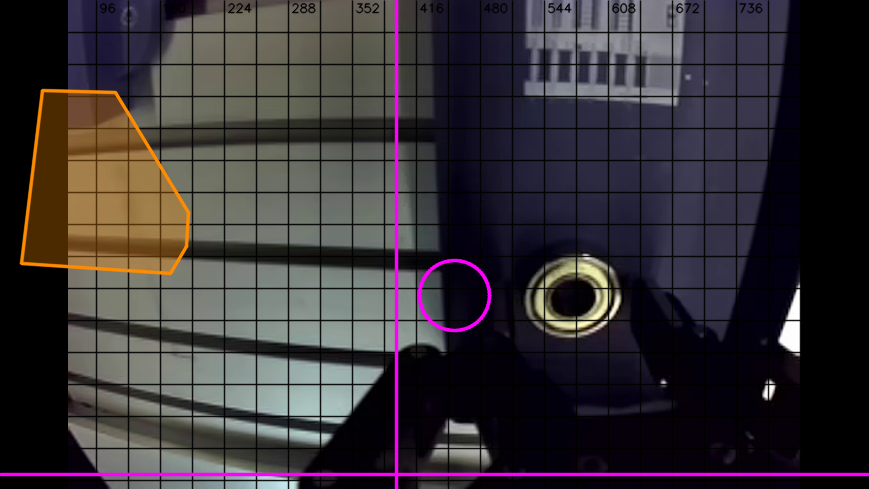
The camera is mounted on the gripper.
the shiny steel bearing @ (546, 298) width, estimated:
33mm
